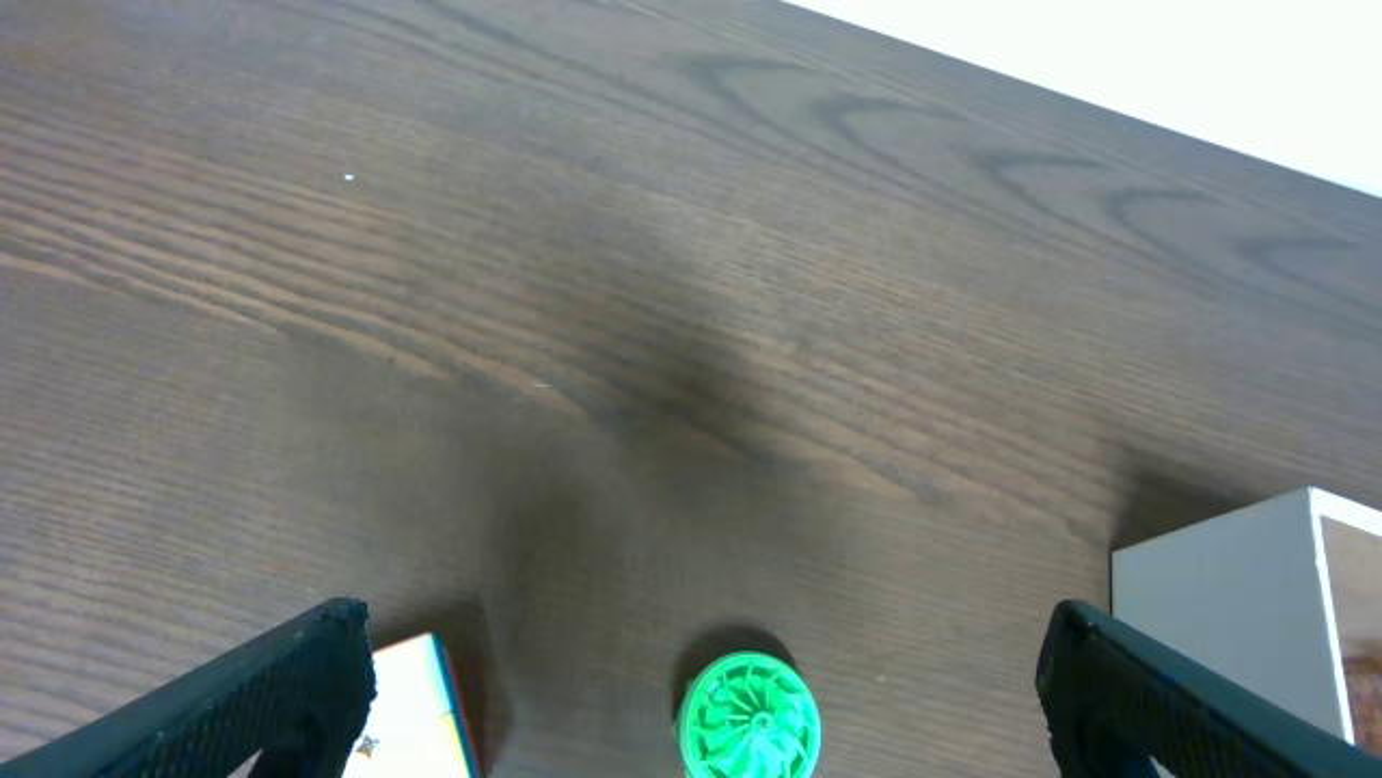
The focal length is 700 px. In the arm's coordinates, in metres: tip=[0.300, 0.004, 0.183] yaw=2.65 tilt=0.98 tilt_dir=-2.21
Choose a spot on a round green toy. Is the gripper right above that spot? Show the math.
Round green toy: pixel (750, 716)
Spot straight below the gripper: (577, 723)
Gap right in the image ≈ 0.059 m
Gap up in the image ≈ 0.002 m
Image right, in the arm's axes = (cos(yaw), sin(yaw)) = (cos(2.65), sin(2.65)) = (-0.882, 0.472)
Image up, in the arm's axes = (-sin(yaw), cos(yaw)) = (-0.472, -0.882)
Move = gap right × image right + gap up × image up = 0.059 × (-0.882, 0.472) + 0.002 × (-0.472, -0.882) = (-0.053, 0.026) m
Target = tip + move = (0.300, 0.004) + (-0.053, 0.026) = (0.247, 0.030) m
Distance to move = √((-0.053)² + 0.026²) = 0.059 m
Lined up (within 0.02 m)? 0.059 ≥ 0.02, so no
